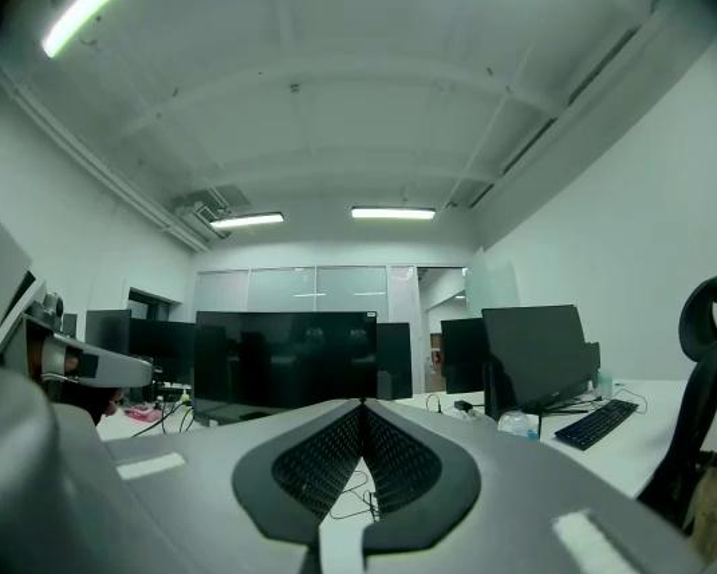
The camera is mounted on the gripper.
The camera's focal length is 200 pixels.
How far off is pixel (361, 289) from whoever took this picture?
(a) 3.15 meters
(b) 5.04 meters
(a) 3.15 meters
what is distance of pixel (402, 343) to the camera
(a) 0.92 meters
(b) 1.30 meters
(a) 0.92 meters
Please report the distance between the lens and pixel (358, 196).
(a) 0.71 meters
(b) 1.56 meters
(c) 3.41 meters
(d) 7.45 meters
(c) 3.41 meters
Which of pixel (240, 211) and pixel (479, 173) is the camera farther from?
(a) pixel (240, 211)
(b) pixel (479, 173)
(a) pixel (240, 211)
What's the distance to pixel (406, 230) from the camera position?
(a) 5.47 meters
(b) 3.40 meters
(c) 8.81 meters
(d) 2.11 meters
(b) 3.40 meters
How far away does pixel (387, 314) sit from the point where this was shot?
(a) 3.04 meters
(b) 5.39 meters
(a) 3.04 meters
